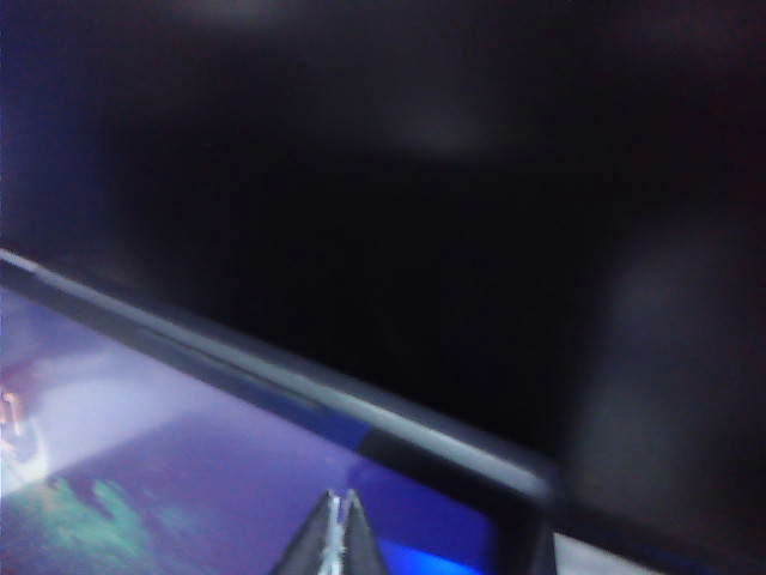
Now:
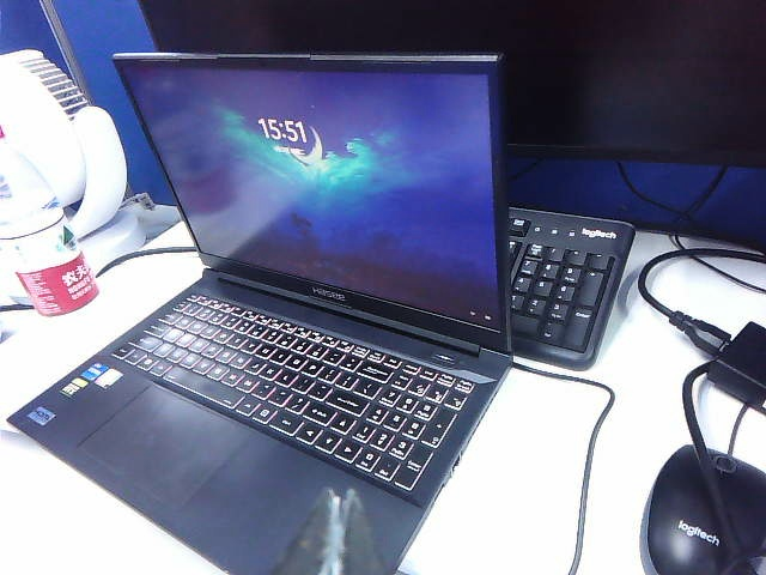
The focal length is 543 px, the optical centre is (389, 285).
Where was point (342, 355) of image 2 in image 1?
out of view
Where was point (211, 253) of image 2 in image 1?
out of view
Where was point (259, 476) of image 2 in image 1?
out of view
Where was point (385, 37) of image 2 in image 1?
[254, 224]
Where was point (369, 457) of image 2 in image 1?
out of view
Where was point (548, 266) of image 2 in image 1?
out of view
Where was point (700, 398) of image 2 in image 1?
out of view
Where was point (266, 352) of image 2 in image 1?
out of view
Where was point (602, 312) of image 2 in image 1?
out of view
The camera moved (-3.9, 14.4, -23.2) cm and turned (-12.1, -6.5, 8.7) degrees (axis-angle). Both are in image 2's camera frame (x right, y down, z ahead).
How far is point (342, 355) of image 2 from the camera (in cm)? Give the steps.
In image 1: out of view, so can't triangulate
Estimated depth ≈ 47.7 cm
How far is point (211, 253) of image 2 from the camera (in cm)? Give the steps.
In image 1: out of view, so can't triangulate
Estimated depth ≈ 58.3 cm
